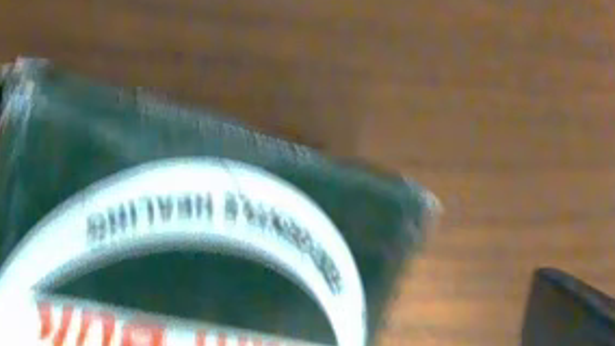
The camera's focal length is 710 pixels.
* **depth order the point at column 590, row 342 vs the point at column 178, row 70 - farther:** the point at column 178, row 70
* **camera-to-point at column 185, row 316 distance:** 9.6 centimeters
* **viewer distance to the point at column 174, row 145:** 9.0 centimeters
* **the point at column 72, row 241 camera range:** 8.7 centimeters
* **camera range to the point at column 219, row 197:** 9.4 centimeters
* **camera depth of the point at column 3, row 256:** 8.4 centimeters
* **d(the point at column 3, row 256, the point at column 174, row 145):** 2.6 centimeters
